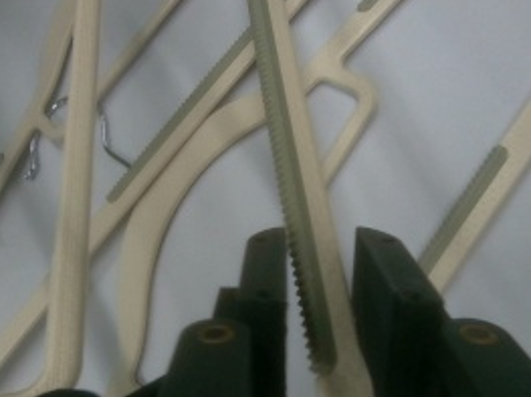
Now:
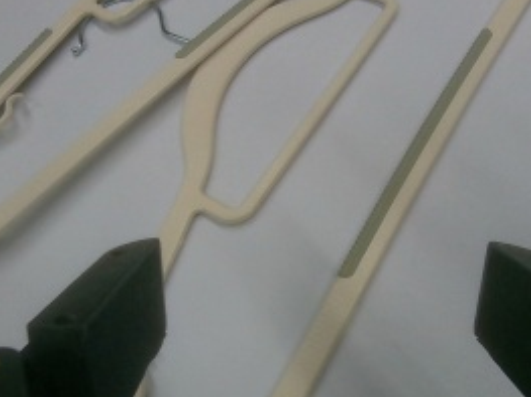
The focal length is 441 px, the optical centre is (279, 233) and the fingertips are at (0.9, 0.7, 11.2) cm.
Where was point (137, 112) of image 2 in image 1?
[78, 264]
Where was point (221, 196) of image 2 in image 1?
[152, 380]
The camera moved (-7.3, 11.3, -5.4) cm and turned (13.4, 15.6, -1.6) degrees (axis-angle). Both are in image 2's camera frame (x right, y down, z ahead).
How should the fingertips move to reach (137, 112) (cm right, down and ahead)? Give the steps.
Match in image 1: (78, 264)
Lens distortion: small
Without the rotation = (78, 264) rotated by (-13.4, -15.6, 1.6) degrees = (-111, 380)
Parallax in y = 380 - 112 = 268 px
Pixels from centre = 380 - 233 = 147 px
Depth = (focal length * move down - pixels from centre * move ahead) / parallax = (441 * 11.3 - 147 * (-5.4)) / 268 = (4983.3 - (-793.8)) / 268 = 5777.1 / 268 = 21.6 cm
Right of the camera = (x - centre x) * depth / focal length = (137 - 279) * 21.6 / 441 = -7.0 cm
Down from the camera = (y - centre y) * depth / focal length = (112 - 233) * 21.6 / 441 = -5.9 cm
From the fingertips = (right, down, depth) - fingertips = (-7.0, -5.9, 21.6) - (0.9, 0.7, 11.2) = (-7.9, -6.6, 10.4) cm
Would closing now pinch that exact spot? no
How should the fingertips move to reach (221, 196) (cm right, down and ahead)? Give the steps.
Match in image 1: (152, 380)
Lens distortion: small
Without the rotation = (152, 380) rotated by (-13.4, -15.6, 1.6) degrees = (-28, 533)
Parallax in y = 533 - 196 = 337 px
Pixels from centre = 533 - 233 = 300 px
Depth = (focal length * move down - pixels from centre * move ahead) / parallax = (441 * 11.3 - 300 * (-5.4)) / 337 = (4983.3 - (-1620)) / 337 = 6603.3 / 337 = 19.6 cm
Right of the camera = (x - centre x) * depth / focal length = (221 - 279) * 19.6 / 441 = -2.6 cm
Down from the camera = (y - centre y) * depth / focal length = (196 - 233) * 19.6 / 441 = -1.6 cm
From the fingertips = (right, down, depth) - fingertips = (-2.6, -1.6, 19.6) - (0.9, 0.7, 11.2) = (-3.5, -2.3, 8.4) cm
Would closing now pinch that exact spot? no
